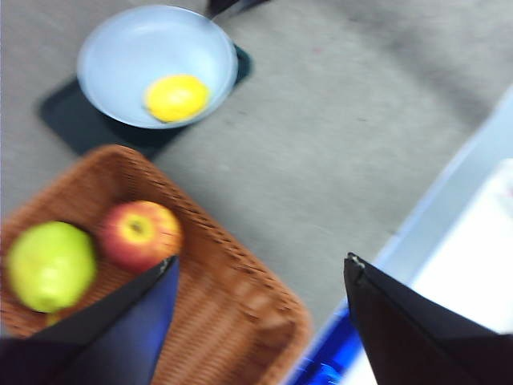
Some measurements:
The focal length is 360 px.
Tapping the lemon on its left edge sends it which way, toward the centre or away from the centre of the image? Toward the centre.
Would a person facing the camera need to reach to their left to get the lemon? No.
